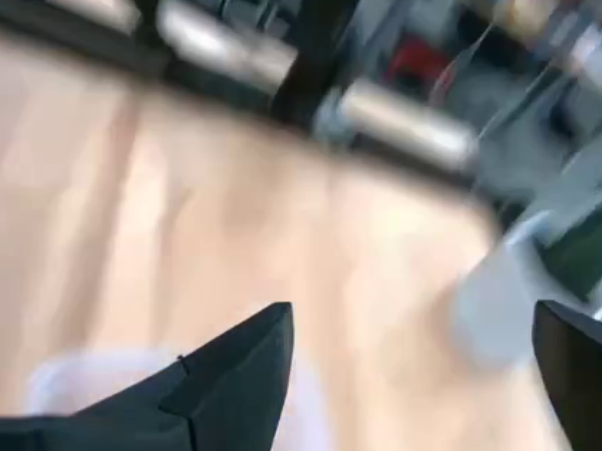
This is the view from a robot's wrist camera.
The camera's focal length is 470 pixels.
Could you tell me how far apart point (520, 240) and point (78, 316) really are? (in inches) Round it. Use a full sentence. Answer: Taking depth into account, point (520, 240) and point (78, 316) are 17 inches apart.
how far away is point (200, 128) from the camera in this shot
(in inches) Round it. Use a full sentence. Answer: The camera sees point (200, 128) at a depth of 23 inches.
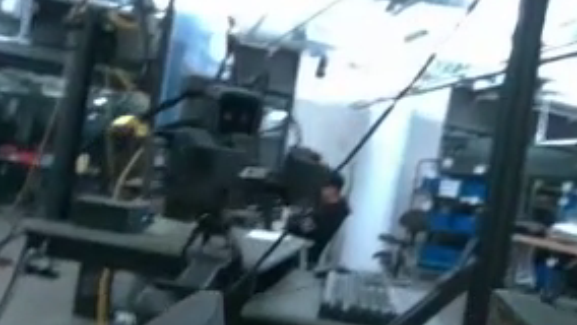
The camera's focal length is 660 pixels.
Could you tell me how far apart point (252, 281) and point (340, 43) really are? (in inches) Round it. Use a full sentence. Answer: Taking depth into account, point (252, 281) and point (340, 43) are 156 inches apart.
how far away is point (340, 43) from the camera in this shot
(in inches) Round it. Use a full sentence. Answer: The camera sees point (340, 43) at a depth of 194 inches.
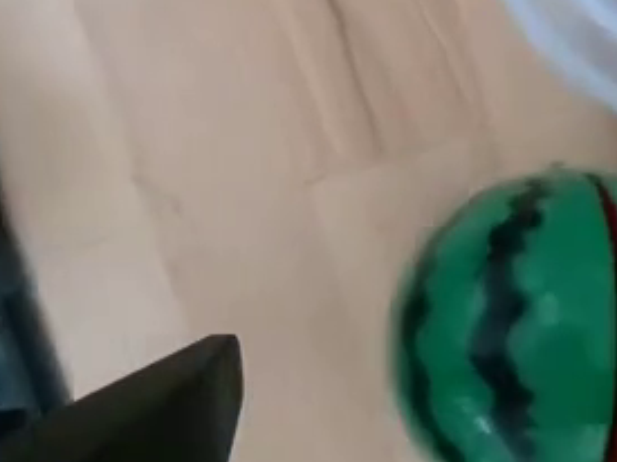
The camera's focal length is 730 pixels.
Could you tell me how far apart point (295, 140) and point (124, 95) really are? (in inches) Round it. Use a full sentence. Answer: Taking depth into account, point (295, 140) and point (124, 95) are 2 inches apart.
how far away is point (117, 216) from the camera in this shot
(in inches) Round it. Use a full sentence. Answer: The camera sees point (117, 216) at a depth of 8 inches.
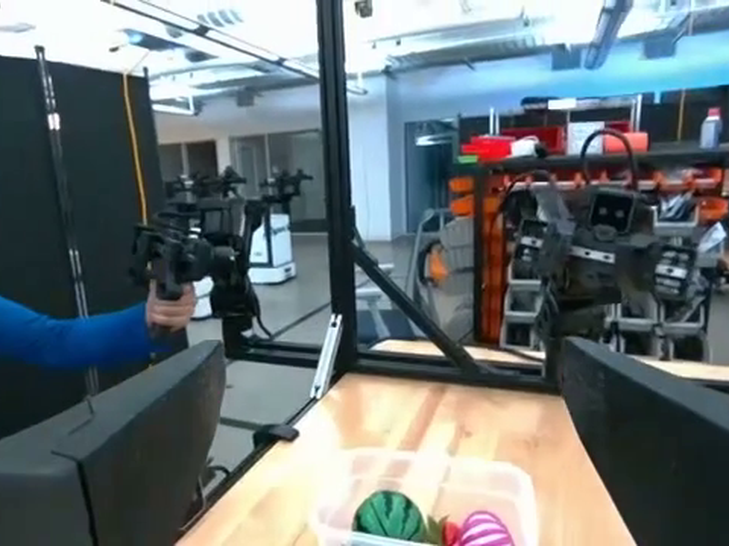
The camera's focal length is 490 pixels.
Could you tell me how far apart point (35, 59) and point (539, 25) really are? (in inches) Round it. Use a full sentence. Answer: Taking depth into account, point (35, 59) and point (539, 25) are 159 inches apart.
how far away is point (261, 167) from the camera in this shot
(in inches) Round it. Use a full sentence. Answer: The camera sees point (261, 167) at a depth of 192 inches.
